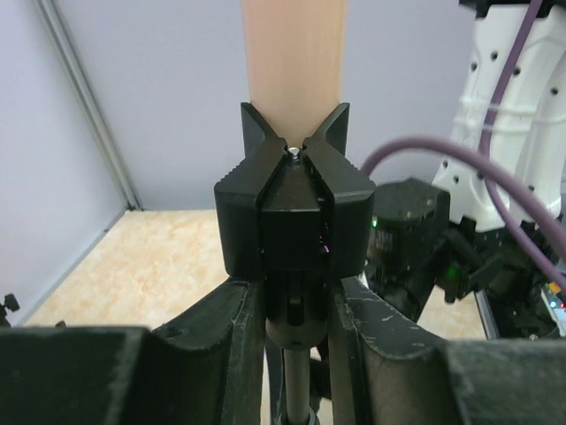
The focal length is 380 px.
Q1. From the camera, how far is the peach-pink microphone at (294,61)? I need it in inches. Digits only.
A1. 5.0

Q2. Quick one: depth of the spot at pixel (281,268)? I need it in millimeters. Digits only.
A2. 107

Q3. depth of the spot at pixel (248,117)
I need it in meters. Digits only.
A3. 0.141

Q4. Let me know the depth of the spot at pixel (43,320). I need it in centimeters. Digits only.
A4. 63.8

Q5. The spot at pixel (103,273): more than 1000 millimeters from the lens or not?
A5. Nope.

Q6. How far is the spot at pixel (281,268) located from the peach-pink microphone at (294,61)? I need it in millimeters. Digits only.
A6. 69

